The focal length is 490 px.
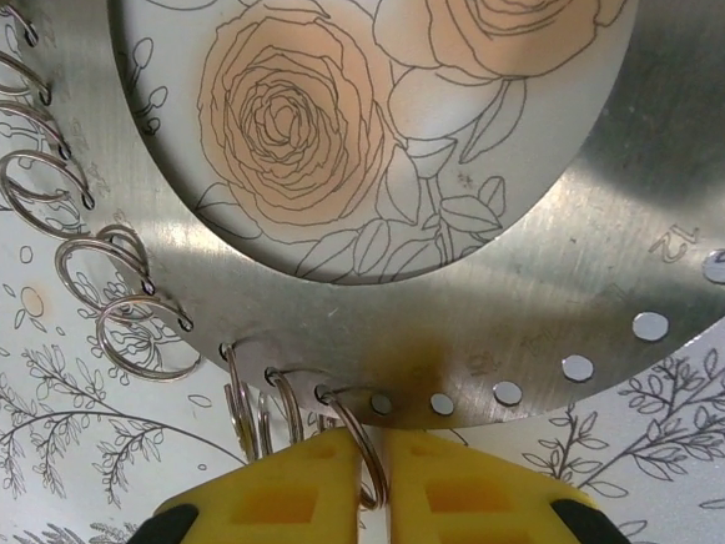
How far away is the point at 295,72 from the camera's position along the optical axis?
0.259 ft

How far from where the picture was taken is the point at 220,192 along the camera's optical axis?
93mm

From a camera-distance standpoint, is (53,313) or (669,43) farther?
(53,313)

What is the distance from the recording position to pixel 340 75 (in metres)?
0.076

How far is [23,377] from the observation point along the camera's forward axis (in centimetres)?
14.5

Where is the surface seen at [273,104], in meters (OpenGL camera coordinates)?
(-0.015, 0.029, -0.082)

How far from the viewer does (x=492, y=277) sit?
0.075 meters

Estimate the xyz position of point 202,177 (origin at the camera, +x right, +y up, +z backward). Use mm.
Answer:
(-31, 18, -94)

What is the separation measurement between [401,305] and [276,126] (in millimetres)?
37

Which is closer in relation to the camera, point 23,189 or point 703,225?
point 703,225

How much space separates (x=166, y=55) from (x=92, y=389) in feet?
0.298

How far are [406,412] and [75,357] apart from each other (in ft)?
0.309

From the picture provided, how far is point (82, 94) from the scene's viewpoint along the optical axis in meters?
0.100

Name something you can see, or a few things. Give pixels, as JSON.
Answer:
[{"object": "keyring", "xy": [372, 459]}]

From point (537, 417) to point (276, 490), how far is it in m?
0.042

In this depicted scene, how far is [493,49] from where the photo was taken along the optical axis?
0.066 meters

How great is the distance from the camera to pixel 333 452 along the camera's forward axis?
0.079 meters

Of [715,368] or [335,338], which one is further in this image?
[335,338]
